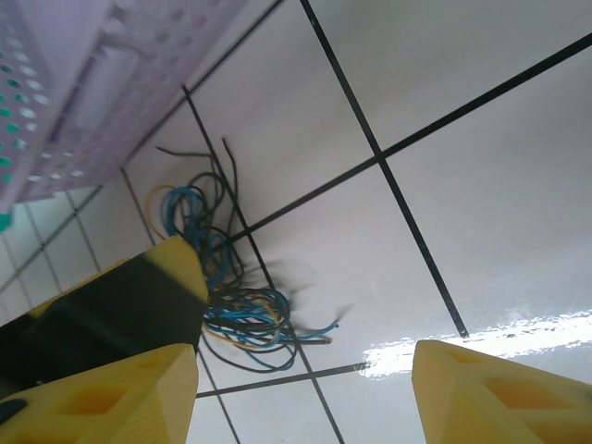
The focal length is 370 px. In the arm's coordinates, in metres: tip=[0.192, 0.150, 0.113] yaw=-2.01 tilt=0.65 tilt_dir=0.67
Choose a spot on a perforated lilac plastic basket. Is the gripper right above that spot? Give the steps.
Perforated lilac plastic basket: at (93, 68)
Where the gripper would land: (423, 260)
Gap right in the picture ≈ -0.142 m
Gap up in the picture ≈ 0.096 m
Picture right, in the arm's axes = (cos(yaw), sin(yaw)) = (cos(-2.01), sin(-2.01)) = (-0.425, -0.905)
Picture up, in the arm's axes = (-sin(yaw), cos(yaw)) = (0.905, -0.425)
Move = gap right · picture right + gap up · picture up = -0.142 · (-0.425, -0.905) + 0.096 · (0.905, -0.425) = (0.147, 0.088) m
Target = tip + move = (0.192, 0.150) + (0.147, 0.088) = (0.339, 0.238) m
Length of the move = √(0.147² + 0.088²) = 0.171 m
Lined up (within 0.02 m)? 0.171 ≥ 0.02, so no
